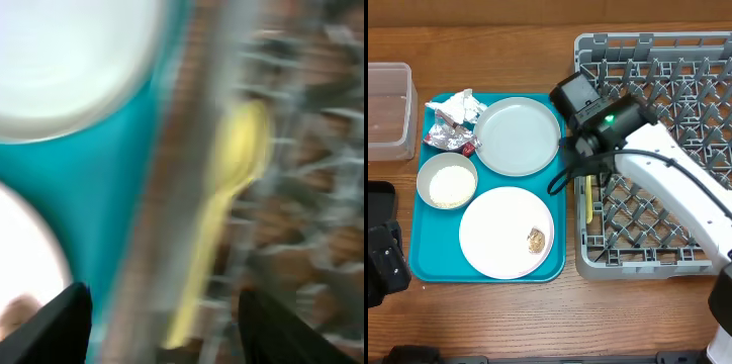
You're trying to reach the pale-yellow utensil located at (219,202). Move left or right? Right.
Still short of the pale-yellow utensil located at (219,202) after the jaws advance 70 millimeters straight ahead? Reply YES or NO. YES.
